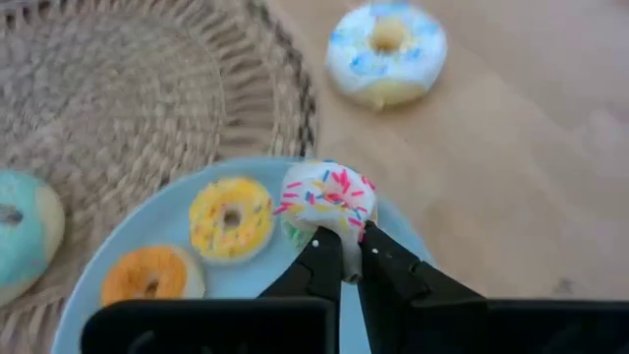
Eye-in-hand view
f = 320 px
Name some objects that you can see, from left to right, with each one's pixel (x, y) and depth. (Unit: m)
- teal donut: [31, 221]; 0.176 m
- woven placemat: [108, 103]; 0.248 m
- orange donut: [155, 271]; 0.162 m
- light blue plate: [162, 218]; 0.187 m
- yellow donut: [230, 219]; 0.179 m
- white and blue donut: [379, 55]; 0.225 m

